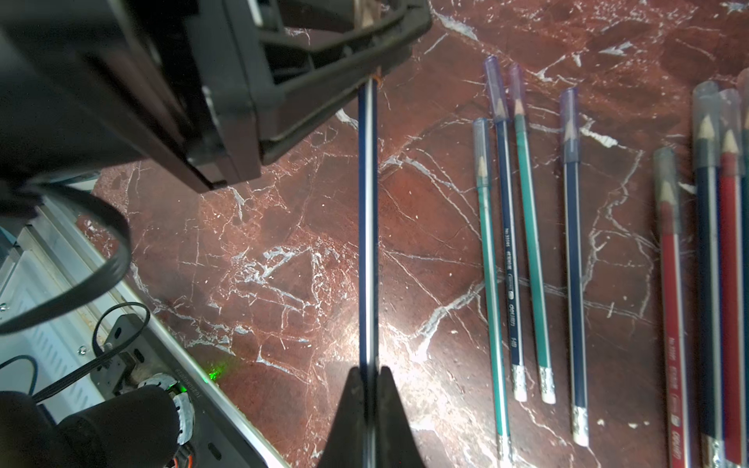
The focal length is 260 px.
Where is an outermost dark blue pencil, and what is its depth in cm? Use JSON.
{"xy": [495, 86], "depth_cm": 18.6}
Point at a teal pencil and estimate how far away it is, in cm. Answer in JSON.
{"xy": [516, 72], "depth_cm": 18.5}
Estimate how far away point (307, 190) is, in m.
0.225
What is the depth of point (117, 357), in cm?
24.2
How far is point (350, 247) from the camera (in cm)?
20.8
